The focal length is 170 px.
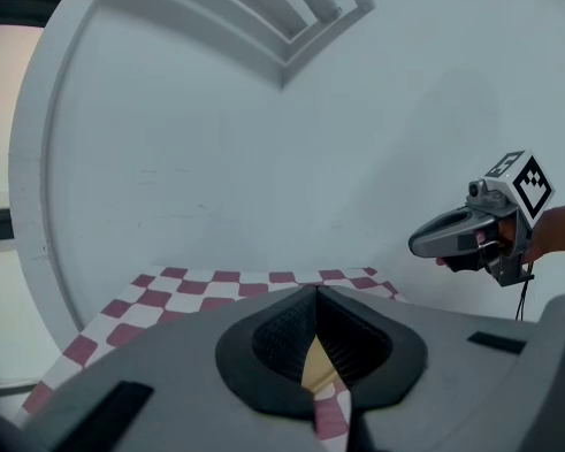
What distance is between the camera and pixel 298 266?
921 mm

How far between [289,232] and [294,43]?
113.9 centimetres

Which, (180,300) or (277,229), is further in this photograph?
(277,229)

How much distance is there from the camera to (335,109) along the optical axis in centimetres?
63.7

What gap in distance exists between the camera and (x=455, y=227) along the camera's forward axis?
0.137 meters

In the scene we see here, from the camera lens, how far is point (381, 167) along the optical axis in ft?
1.848

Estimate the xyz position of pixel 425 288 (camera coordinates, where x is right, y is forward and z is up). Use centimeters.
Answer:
(50.4, 49.8, -24.9)

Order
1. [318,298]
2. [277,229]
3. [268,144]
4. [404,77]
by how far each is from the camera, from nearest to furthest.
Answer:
[318,298]
[404,77]
[268,144]
[277,229]

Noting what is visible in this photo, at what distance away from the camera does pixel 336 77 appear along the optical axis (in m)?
0.596

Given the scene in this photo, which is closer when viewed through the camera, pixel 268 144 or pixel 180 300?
pixel 180 300

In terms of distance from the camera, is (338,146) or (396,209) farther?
(338,146)

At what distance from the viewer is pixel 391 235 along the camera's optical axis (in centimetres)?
58.5

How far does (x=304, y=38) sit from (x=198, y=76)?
0.680m

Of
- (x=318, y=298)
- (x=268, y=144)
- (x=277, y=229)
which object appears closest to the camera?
(x=318, y=298)

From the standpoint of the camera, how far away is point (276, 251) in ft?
3.323

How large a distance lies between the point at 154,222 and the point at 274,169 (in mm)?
623

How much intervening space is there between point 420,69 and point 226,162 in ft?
2.947

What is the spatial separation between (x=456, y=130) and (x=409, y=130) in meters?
0.174

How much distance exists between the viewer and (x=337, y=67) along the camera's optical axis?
1.901 feet

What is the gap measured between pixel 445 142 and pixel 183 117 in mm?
950

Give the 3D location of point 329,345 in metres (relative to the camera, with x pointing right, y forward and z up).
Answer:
(0.026, 0.095, -0.074)

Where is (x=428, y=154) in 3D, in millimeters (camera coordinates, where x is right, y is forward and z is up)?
(504, 438, 239)

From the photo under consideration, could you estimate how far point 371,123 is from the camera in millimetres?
550
